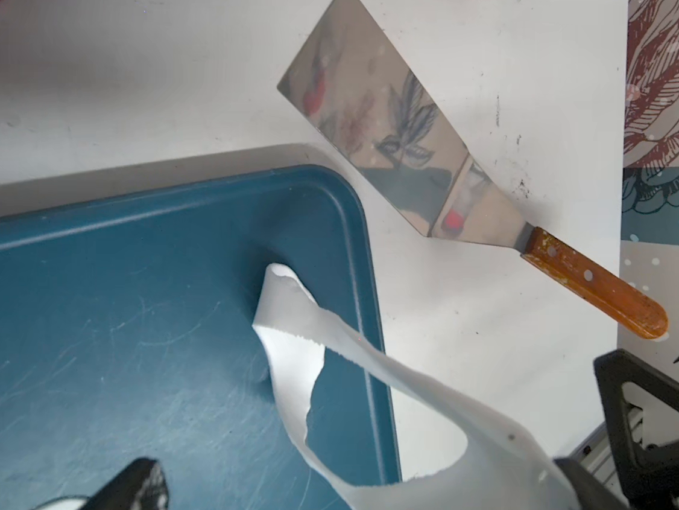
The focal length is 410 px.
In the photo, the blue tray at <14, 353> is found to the left of the gripper.
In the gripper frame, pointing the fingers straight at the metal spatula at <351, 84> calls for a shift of 0.4 cm left and 5.9 cm up.
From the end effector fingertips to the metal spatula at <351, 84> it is 19.1 cm.
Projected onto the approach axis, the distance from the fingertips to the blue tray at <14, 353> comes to 5.5 cm.
